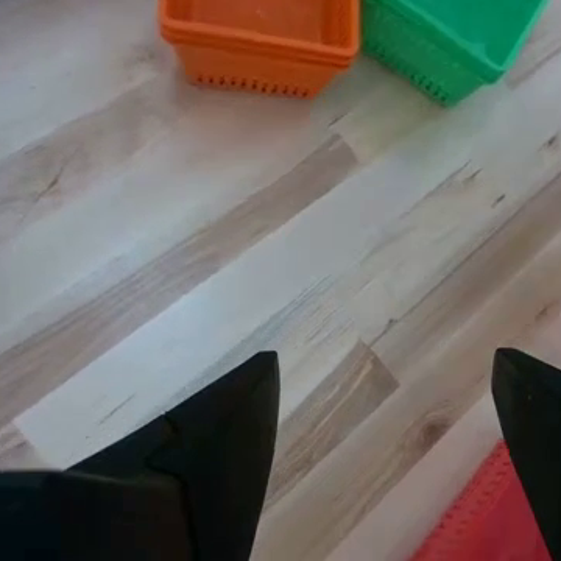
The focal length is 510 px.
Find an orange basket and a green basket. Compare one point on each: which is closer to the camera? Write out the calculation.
Orange basket: pixel (261, 45), depth ≈ 28.4 cm
Green basket: pixel (451, 41), depth ≈ 32.2 cm
Depths: 28.4 < 32.2
Answer: orange basket
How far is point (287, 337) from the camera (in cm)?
31.8
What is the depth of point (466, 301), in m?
0.357
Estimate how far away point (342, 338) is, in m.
0.327
